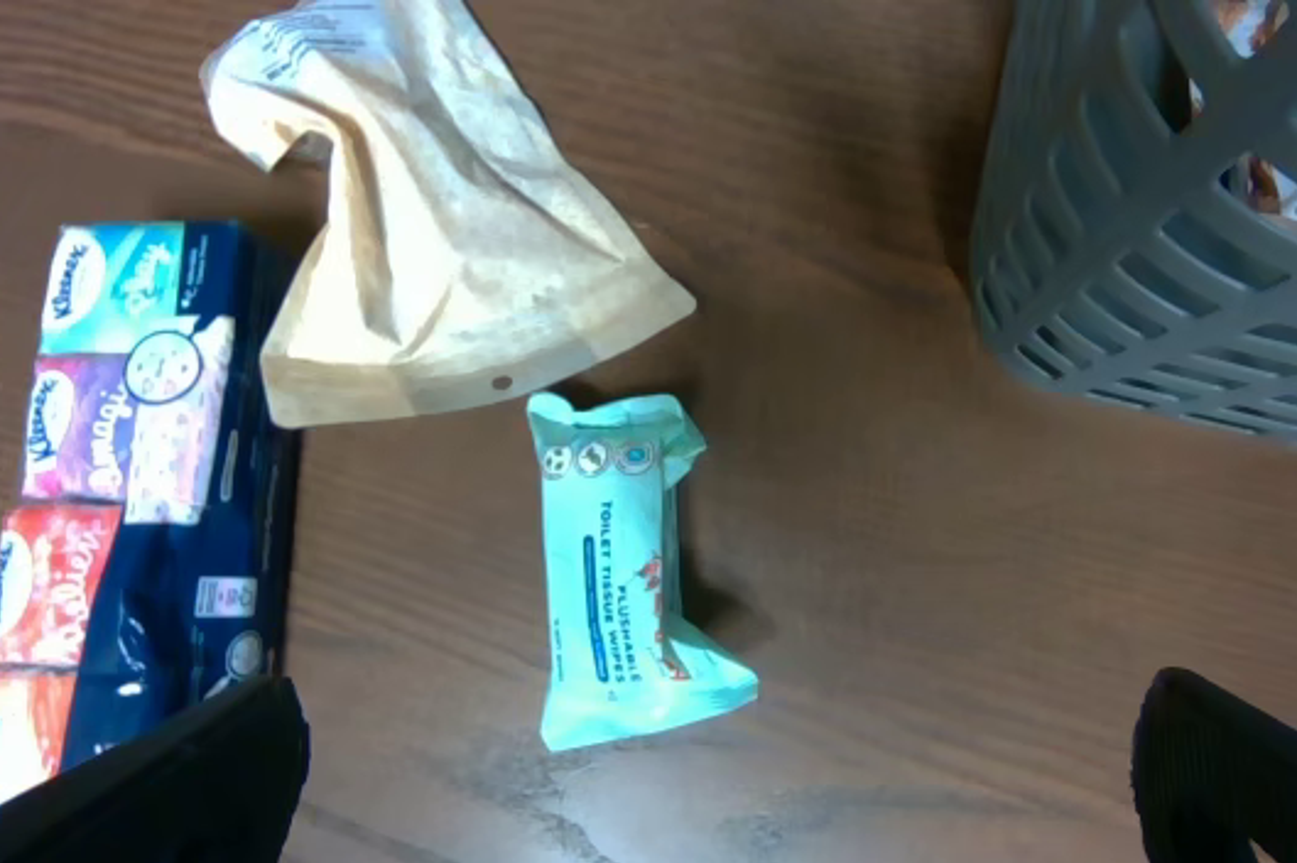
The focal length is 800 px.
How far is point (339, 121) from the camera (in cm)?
29.6
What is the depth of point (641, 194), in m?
0.339
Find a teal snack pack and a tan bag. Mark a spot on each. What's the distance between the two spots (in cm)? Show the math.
Teal snack pack: pixel (646, 677), depth ≈ 26.0 cm
Tan bag: pixel (481, 283), depth ≈ 30.3 cm
Gap in the image plane ≈ 15.2 cm
Depth gap = 30.3 - 26.0 = 4.3 cm
Distance = √(gap in the image plane² + depth gap²) = √(15.2² + 4.3²) = 15.8 cm
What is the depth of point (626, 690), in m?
0.264
